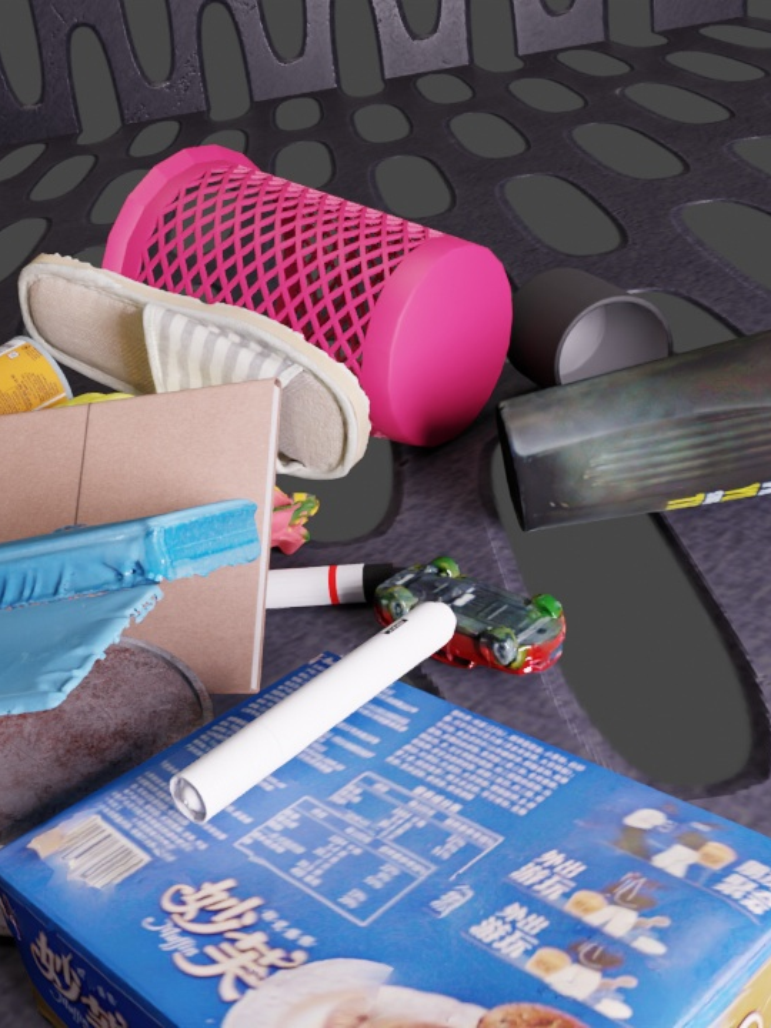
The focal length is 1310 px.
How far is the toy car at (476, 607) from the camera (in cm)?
58.9
